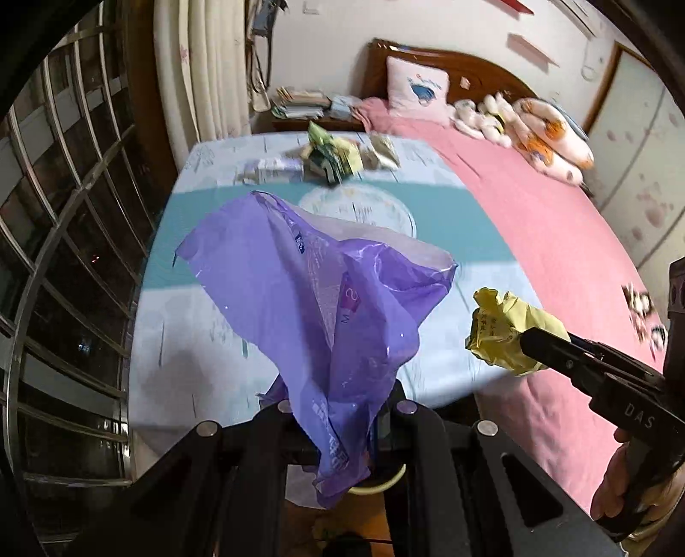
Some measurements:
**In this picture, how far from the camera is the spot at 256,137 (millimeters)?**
Estimated at 557 millimeters.

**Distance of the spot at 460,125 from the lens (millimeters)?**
1173 millimeters.

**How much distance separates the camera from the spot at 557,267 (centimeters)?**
Roughly 66.7 centimeters.

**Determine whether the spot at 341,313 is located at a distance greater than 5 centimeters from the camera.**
Yes.

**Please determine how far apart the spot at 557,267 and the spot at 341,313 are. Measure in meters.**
About 0.935 meters.

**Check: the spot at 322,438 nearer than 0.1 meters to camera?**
Yes.

